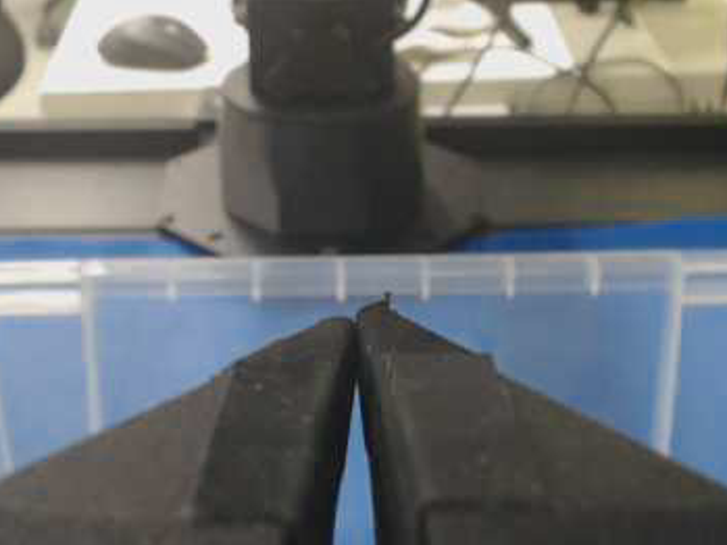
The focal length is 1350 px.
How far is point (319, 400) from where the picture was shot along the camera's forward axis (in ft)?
0.380

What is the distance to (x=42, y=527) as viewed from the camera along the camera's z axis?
0.086 m

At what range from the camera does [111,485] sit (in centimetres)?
9.4

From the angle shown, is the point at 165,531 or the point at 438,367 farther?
the point at 438,367

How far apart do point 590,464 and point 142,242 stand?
25.01 inches

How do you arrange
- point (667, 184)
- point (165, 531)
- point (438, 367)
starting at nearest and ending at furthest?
point (165, 531) < point (438, 367) < point (667, 184)

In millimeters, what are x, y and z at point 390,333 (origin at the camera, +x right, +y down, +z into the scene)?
(3, 6, 136)

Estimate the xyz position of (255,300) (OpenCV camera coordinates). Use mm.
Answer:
(-37, 10, 462)

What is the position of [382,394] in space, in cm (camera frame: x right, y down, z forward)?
(0.2, 1.1, 12.3)

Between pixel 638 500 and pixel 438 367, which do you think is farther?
pixel 438 367

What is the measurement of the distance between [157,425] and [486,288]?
342 mm

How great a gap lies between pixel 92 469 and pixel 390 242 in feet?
1.906

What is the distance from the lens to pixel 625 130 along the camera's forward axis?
2.650 ft

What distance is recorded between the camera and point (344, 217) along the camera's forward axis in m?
0.662

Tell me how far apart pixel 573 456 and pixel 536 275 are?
343 millimetres

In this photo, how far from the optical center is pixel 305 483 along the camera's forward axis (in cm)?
9.9

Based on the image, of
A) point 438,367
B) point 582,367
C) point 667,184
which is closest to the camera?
point 438,367

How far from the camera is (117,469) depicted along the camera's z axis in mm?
97

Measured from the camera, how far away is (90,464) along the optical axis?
0.097 meters

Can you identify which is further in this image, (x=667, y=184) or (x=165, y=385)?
(x=667, y=184)

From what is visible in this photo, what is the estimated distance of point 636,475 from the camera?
3.81 inches

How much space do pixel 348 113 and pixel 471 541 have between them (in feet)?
1.840
